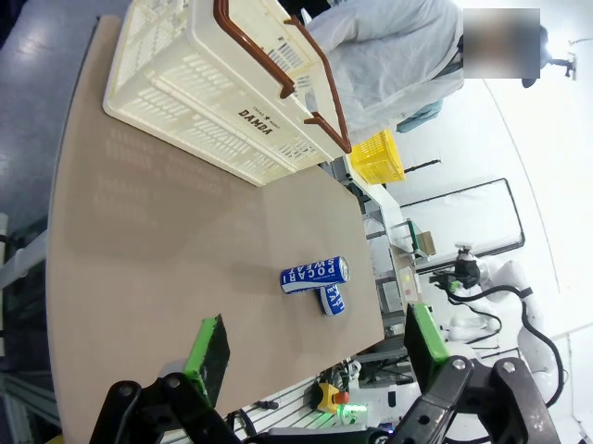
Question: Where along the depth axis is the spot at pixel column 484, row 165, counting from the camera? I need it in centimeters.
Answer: 335.5 cm

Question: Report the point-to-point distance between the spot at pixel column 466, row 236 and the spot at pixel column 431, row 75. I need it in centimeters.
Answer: 298.5 cm

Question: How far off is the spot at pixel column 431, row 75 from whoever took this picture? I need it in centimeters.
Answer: 92.5 cm

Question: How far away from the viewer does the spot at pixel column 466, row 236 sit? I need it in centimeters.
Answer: 345.6 cm

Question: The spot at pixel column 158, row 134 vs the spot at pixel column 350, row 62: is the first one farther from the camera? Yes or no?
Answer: no

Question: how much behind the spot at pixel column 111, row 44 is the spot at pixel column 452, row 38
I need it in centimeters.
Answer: 42.6 cm

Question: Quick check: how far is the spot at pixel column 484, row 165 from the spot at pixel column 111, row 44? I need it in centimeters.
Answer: 382.4 cm

